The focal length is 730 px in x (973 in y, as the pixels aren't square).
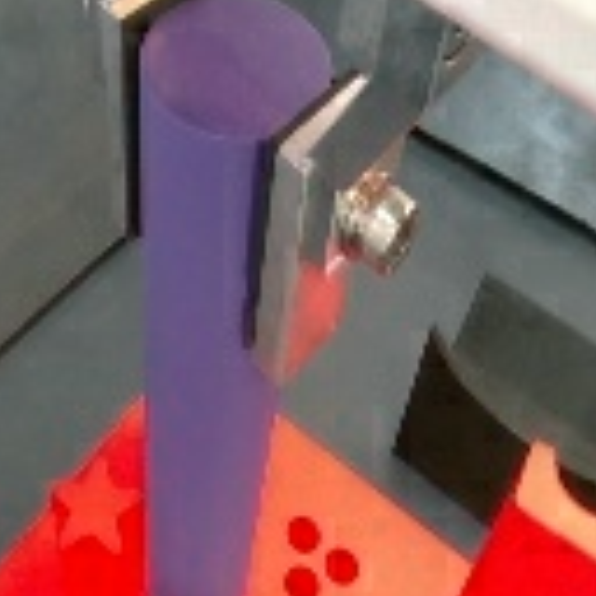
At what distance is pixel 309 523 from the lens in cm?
33.8

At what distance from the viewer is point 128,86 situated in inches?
5.55

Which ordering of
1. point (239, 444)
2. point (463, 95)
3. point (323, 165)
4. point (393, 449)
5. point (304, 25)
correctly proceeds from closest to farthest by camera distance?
point (323, 165) < point (304, 25) < point (239, 444) < point (393, 449) < point (463, 95)

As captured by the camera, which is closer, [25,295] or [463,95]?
[25,295]

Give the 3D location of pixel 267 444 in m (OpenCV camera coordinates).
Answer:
(-0.008, 0.029, 0.191)

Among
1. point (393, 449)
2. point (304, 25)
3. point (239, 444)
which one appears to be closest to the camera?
point (304, 25)

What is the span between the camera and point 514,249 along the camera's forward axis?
1.827 feet

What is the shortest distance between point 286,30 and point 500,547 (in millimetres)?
156

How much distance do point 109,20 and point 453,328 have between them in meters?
0.39

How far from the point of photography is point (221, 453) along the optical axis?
0.18 metres

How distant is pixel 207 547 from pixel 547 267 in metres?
0.41

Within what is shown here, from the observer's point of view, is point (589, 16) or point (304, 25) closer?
point (589, 16)

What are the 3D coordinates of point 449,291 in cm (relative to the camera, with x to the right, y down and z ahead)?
(10.0, -0.2, 52.0)

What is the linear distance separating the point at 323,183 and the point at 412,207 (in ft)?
0.05

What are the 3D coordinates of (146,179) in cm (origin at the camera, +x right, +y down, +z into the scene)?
(-2.9, -1.7, 14.1)

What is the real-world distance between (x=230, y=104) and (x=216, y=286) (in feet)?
0.09

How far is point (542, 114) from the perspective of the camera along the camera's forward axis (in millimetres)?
586

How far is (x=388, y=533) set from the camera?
0.34 meters

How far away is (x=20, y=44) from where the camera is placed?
0.45 metres

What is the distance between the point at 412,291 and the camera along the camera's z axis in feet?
1.69

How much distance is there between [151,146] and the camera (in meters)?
0.14

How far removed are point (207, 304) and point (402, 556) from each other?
8.45 inches

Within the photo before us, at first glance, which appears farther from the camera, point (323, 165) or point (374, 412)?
point (374, 412)
